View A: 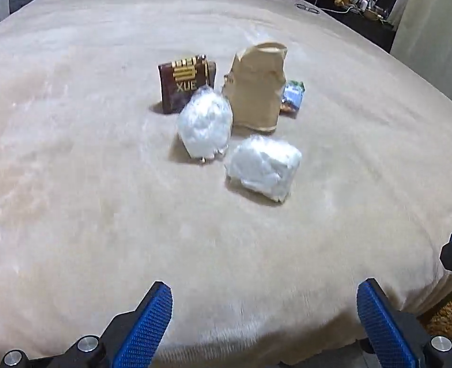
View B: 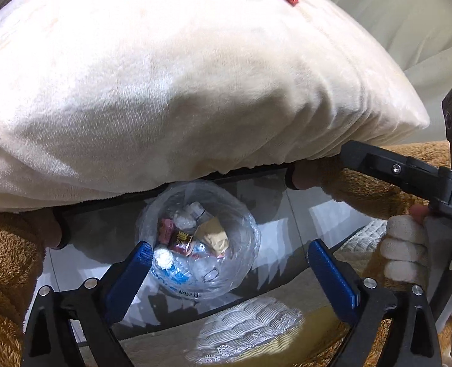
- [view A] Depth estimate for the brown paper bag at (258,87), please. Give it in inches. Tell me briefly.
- Around 10.5 inches.
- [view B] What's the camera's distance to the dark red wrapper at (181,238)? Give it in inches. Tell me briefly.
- 18.5 inches or so.
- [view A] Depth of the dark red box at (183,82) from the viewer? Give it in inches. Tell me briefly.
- Depth: 11.3 inches.
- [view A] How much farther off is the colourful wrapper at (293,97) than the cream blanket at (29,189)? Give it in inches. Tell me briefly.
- Around 4.1 inches, I think.
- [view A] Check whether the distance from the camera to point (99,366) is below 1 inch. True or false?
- false
